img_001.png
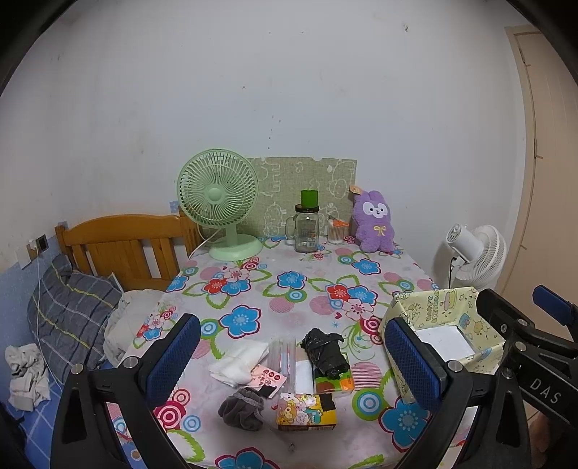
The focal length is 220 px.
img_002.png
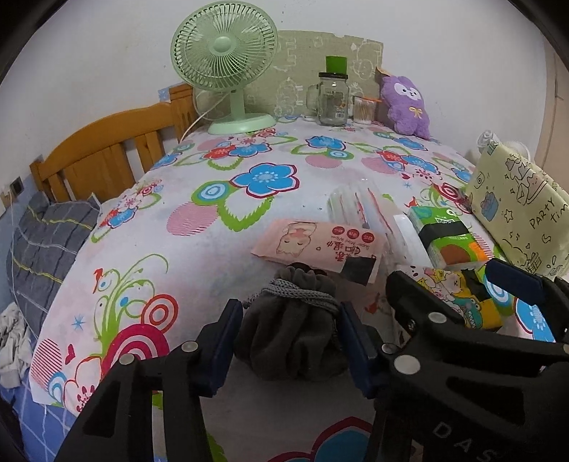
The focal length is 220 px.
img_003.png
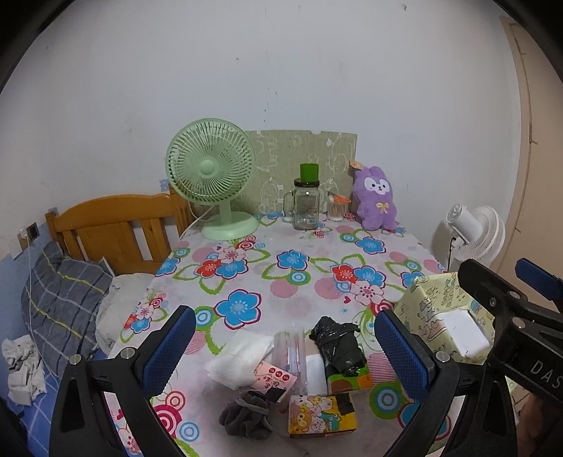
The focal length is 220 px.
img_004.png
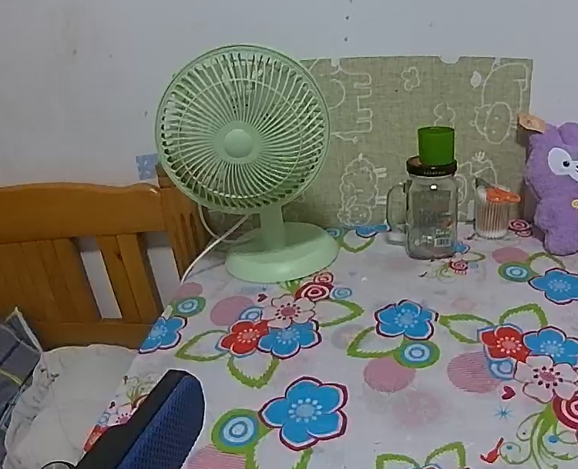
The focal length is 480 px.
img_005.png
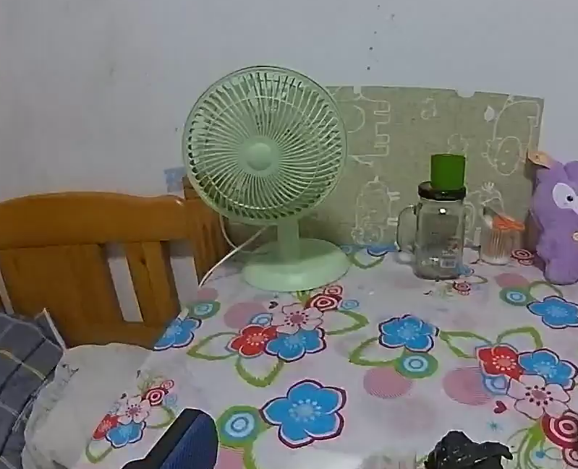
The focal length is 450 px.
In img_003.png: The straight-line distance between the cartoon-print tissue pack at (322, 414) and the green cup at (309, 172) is 53 centimeters.
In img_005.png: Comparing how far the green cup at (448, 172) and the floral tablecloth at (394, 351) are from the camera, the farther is the green cup.
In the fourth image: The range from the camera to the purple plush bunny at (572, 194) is 61 centimeters.
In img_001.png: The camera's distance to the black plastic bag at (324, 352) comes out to 29 centimeters.
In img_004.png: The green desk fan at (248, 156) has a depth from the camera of 55 centimeters.
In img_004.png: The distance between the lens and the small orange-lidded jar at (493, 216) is 69 centimeters.
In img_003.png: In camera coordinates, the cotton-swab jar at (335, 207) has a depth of 65 centimeters.
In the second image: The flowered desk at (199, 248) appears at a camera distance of 17 centimeters.
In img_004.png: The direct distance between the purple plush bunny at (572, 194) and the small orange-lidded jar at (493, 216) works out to 13 centimeters.
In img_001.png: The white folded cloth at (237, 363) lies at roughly 29 centimeters from the camera.
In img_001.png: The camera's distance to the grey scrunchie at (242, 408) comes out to 22 centimeters.
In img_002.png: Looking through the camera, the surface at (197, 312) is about 13 centimeters away.
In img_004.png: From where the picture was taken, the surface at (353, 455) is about 37 centimeters away.
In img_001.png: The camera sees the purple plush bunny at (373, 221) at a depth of 67 centimeters.
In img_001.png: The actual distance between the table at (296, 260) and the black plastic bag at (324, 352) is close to 37 centimeters.
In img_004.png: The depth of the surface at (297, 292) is 63 centimeters.
